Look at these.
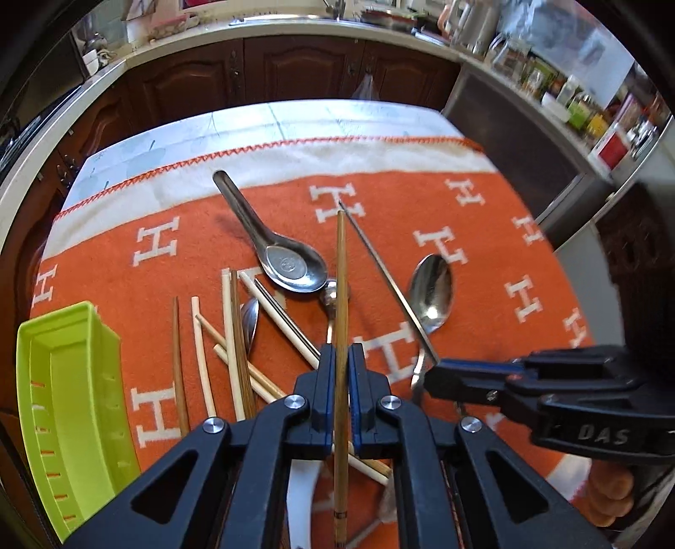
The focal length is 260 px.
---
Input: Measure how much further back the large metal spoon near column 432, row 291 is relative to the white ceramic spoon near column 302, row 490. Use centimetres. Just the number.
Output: 6.9
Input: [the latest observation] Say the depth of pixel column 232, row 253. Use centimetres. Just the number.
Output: 19.7
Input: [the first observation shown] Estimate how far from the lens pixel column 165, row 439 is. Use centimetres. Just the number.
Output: 12.7
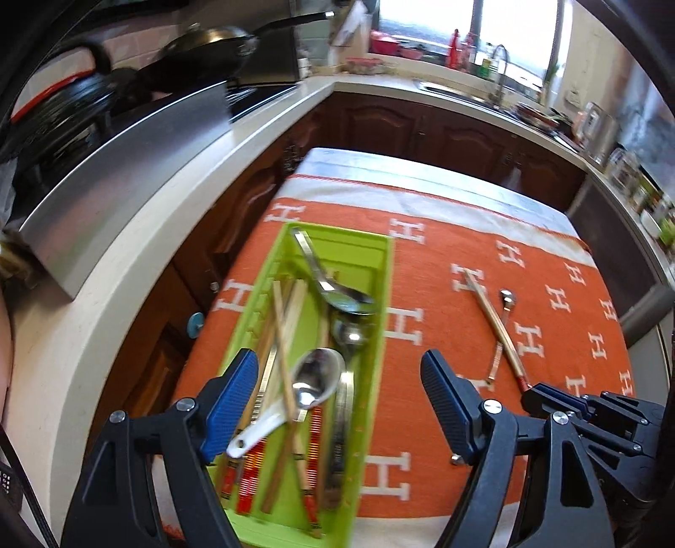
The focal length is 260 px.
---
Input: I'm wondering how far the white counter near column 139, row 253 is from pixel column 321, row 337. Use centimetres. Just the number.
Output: 18.6
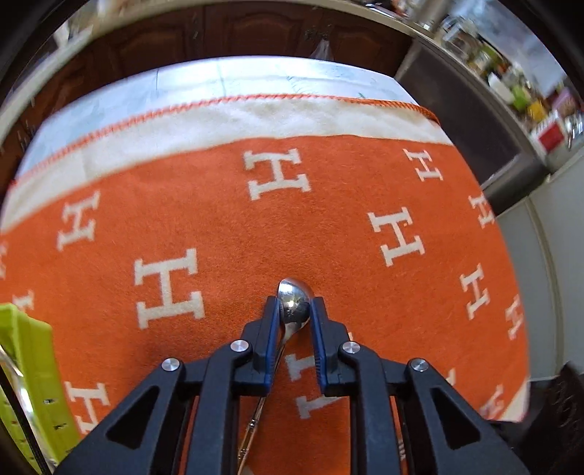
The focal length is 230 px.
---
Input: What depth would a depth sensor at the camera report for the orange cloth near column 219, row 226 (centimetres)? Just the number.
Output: 14.0
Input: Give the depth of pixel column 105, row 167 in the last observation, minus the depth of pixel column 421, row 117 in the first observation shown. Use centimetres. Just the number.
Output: -23.9
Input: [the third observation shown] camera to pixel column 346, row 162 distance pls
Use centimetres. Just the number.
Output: 18.1
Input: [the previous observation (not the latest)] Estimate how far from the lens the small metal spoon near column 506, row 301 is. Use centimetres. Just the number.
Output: 27.6
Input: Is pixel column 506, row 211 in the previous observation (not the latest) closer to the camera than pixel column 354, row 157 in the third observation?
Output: no
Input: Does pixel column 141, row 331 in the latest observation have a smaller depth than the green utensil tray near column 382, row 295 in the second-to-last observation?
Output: yes
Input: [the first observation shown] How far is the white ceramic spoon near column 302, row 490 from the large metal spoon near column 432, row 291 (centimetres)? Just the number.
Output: 16.9
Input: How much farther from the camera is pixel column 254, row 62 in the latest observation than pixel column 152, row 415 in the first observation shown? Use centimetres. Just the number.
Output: 10.5
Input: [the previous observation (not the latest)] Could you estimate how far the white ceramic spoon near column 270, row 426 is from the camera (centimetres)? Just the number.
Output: 17.9
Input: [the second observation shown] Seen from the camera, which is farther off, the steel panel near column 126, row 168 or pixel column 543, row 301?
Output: pixel column 543, row 301
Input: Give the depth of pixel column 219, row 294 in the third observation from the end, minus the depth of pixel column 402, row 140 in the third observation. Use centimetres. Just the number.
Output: -3.4
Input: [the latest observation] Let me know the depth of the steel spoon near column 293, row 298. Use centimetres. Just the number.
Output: 12.3
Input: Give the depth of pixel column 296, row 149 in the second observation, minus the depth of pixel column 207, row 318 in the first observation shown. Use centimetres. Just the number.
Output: 39.4
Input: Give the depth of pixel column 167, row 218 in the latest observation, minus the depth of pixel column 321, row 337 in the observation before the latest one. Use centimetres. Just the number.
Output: -10.3
